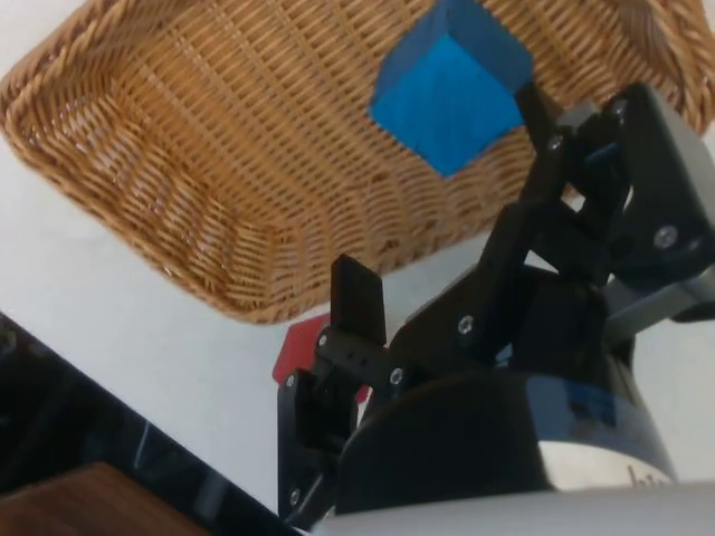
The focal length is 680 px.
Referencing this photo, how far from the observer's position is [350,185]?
15.17 inches

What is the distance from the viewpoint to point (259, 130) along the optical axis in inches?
14.56

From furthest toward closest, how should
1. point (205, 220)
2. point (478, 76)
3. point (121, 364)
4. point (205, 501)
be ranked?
point (205, 501), point (121, 364), point (205, 220), point (478, 76)

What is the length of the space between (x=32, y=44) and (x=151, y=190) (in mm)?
99

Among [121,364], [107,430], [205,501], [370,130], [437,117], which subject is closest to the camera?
[437,117]

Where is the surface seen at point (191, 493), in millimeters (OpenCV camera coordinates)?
(-204, 259, 830)

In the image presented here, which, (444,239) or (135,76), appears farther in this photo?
(135,76)

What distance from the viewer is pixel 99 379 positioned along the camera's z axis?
60.0 cm

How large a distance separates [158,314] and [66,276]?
0.236 feet

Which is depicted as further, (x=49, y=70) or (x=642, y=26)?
(x=49, y=70)

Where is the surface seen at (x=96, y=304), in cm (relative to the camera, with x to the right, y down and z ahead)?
(-20.3, 1.9, 52.8)

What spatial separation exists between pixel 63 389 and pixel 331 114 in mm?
770

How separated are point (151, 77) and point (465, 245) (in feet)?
0.66

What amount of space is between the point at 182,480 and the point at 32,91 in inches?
23.70

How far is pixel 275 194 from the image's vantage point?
399mm

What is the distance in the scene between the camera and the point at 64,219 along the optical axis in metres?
0.47

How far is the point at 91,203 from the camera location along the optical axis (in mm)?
364

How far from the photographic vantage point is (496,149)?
13.16 inches

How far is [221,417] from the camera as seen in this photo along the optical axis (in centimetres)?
60.4

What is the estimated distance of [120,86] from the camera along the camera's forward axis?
1.207 ft

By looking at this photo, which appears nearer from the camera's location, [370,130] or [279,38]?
[279,38]

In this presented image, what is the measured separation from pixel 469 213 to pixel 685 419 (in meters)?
0.27

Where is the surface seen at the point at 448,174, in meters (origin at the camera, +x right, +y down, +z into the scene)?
(0.040, -0.047, 0.305)
